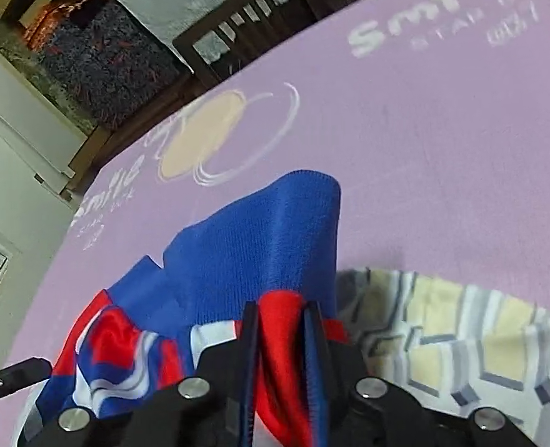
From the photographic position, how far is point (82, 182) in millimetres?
1496

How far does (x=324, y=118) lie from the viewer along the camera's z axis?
0.337 m

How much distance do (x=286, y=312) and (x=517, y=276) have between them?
11.2 centimetres

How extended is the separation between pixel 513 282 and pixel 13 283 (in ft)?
4.886

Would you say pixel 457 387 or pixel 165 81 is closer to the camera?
pixel 457 387

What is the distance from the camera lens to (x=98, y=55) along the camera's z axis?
1.309m

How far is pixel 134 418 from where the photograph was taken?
0.068 meters

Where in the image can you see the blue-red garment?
(277, 242)

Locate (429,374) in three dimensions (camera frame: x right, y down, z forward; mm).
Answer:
(63, 62, 141)

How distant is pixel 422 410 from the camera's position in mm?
69

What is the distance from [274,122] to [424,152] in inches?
7.77

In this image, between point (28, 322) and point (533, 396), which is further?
point (28, 322)

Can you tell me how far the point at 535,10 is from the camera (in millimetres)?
236

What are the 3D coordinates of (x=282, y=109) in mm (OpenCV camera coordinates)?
(8, -123, 403)

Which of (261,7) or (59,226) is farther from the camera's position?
(59,226)

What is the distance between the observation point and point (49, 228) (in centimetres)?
135.1

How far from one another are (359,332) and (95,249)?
45.2 centimetres

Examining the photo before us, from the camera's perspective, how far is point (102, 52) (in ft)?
4.253

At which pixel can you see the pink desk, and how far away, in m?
[502,160], 0.187 m
